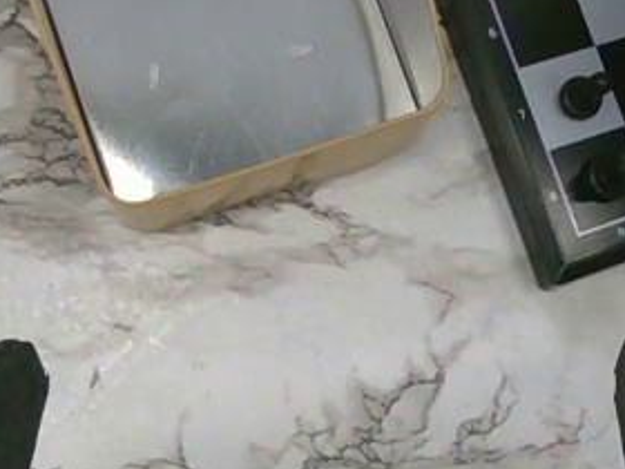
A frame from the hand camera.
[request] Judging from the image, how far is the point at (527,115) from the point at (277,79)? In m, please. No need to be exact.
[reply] 0.09m
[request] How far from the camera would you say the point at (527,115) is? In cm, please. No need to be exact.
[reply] 35cm
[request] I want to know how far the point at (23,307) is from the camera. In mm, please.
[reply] 334mm
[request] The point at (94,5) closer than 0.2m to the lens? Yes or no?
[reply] no
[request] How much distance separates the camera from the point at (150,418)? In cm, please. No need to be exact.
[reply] 33cm
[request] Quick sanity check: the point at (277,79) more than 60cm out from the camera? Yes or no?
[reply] no
